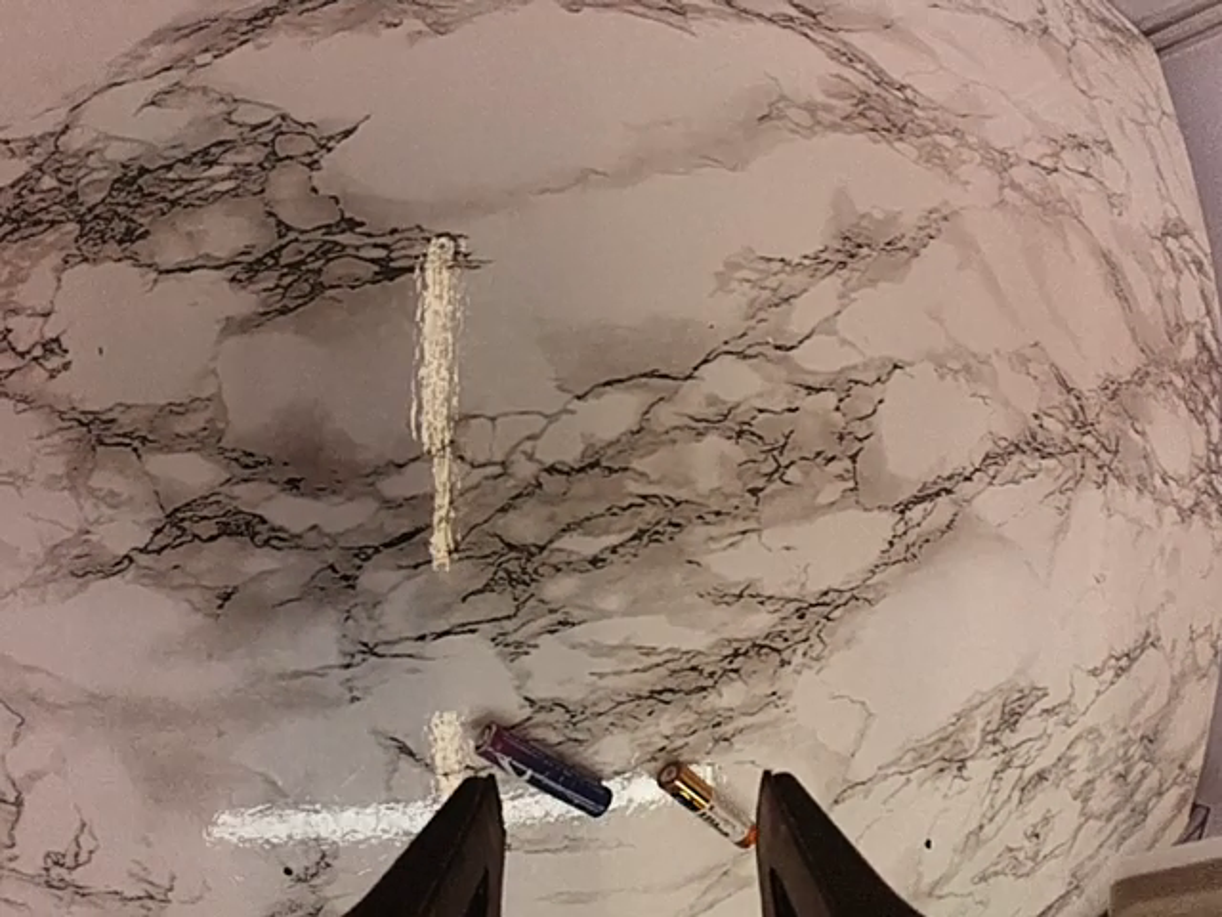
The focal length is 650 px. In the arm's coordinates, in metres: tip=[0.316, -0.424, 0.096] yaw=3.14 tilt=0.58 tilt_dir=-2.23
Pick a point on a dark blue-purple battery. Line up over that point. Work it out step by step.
Dark blue-purple battery: at (499, 746)
Where the gripper would land: (518, 674)
Error right in the image ~ -0.008 m
Error up in the image ~ -0.018 m
Image right, in the arm's axes = (cos(yaw), sin(yaw)) = (cos(3.14), sin(3.14)) = (-1.000, 0.002)
Image up, in the arm's axes = (-sin(yaw), cos(yaw)) = (-0.002, -1.000)
Move = error right * image right + error up * image up = -0.008 * (-1.000, 0.002) + (-0.018) * (-0.002, -1.000) = (0.008, 0.018) m
New position = tip + move = (0.316, -0.424) + (0.008, 0.018) = (0.324, -0.406) m
Length of the move = sqrt(0.008**2 + 0.018**2) = 0.01970 m
Lined up before moving (within 0.02 m)? 0.01970 < 0.02, so yes
